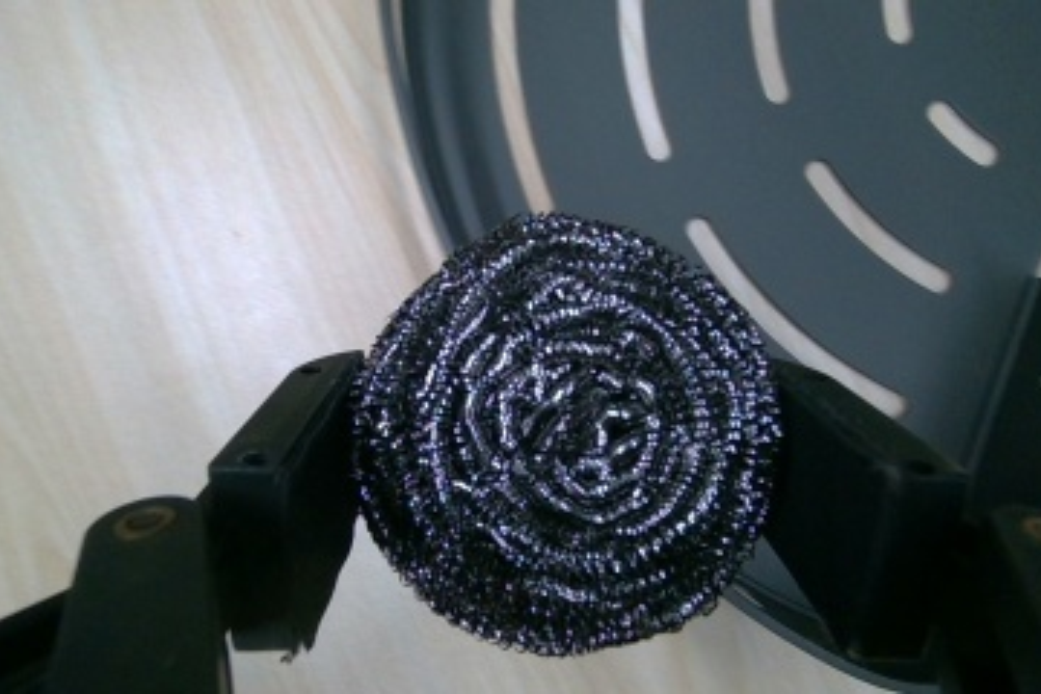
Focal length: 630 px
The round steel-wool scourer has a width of 4.9 centimetres.
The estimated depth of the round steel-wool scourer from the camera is 6.7 centimetres.
